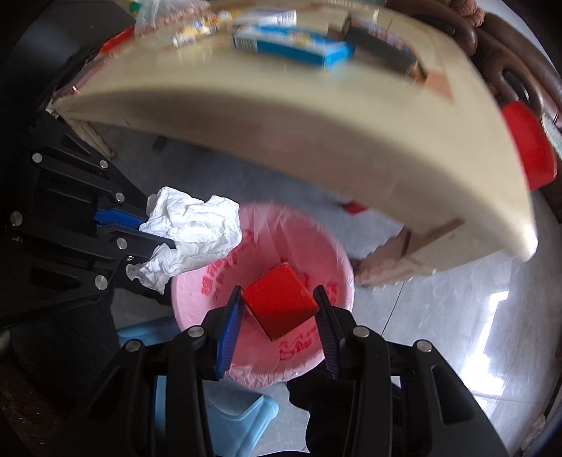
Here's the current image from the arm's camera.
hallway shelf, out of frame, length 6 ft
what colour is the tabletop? The tabletop is cream.
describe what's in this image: Two black robot grippers, one holding a crumpled white tissue and the other a red block, are over a round pink container on a grey tiled floor beside a cream table.
What distance is the point at 415,181 from the camera at? Report lengths in centimeters. Roughly 12.8 centimetres from the viewpoint.
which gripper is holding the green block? The block being held is red, not green, and it's in the gripper at the bottom of the view.
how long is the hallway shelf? The hallway shelf is 6 ft long.
I'd like the distance from the camera to the point located at 231,414. Report lengths in centimeters. About 31.3 centimetres.
